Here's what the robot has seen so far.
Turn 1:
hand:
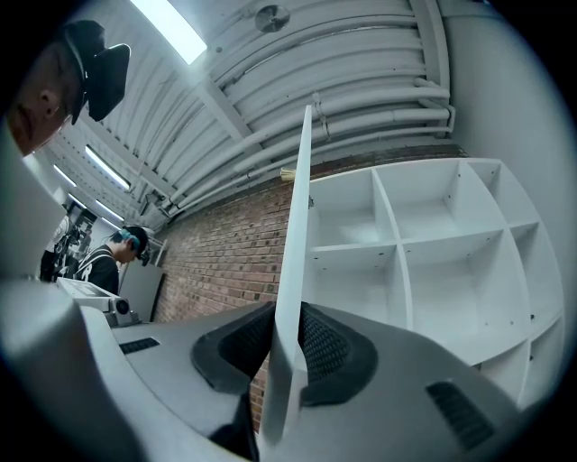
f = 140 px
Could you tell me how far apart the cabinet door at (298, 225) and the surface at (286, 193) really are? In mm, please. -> Around 1043 mm.
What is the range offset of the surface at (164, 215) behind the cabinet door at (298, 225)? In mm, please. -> Around 2148 mm.
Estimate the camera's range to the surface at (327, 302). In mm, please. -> Around 511 mm.
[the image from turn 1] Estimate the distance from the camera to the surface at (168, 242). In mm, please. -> Around 2057 mm.
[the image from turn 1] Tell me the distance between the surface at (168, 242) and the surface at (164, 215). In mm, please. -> Around 663 mm.
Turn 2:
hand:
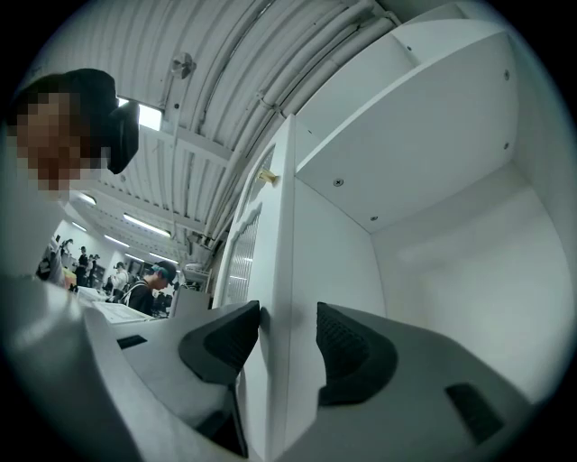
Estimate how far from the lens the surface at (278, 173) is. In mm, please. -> Around 186 mm.
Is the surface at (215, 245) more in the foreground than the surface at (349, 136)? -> No.
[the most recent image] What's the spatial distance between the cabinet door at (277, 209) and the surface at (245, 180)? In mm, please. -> Around 1314 mm.
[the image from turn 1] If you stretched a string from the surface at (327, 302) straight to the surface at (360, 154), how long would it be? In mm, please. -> Around 1158 mm.
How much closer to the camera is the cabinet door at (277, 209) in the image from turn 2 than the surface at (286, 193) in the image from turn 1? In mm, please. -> 951 mm.
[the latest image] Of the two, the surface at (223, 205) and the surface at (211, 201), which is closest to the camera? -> The surface at (223, 205).
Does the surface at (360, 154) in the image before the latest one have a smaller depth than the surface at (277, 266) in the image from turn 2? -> No.
